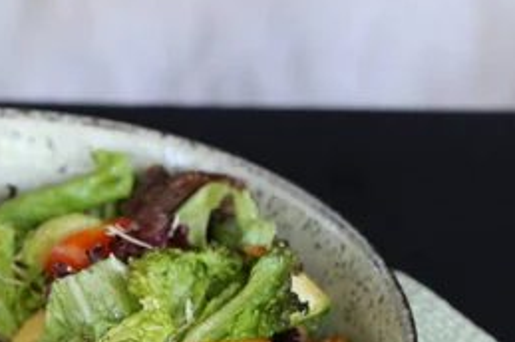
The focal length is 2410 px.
What depth does the camera see the cherry tomato at pixel column 82, row 249 at in cm? Answer in JSON.
Answer: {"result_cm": 102.1}
The curly lettuce at pixel column 66, row 193: less than 200 cm from camera? Answer in JSON.
Answer: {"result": true}
How much distance lies between the curly lettuce at pixel column 66, row 193 and the cherry tomato at pixel column 82, row 249, point to point in cm? Answer in JSON.
Answer: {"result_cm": 5.7}
Find the depth of the spot at pixel column 209, row 235. Give it in cm. Answer in JSON.
Answer: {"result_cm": 104.0}
dist the spot at pixel column 14, row 171 to the spot at pixel column 476, row 150 in cm? Answer in JSON.
Answer: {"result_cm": 26.5}
What's the distance to the spot at pixel column 213, row 331 from the camera position in cm? Answer in JSON.
Answer: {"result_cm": 95.7}
Quick sanity check: the spot at pixel column 14, row 171 more than 200 cm out from the camera? Answer in JSON.
Answer: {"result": false}
What's the 3D distance the spot at pixel column 209, row 235 to the spot at pixel column 213, row 331 in cm? Answer in JSON.
Answer: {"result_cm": 9.5}
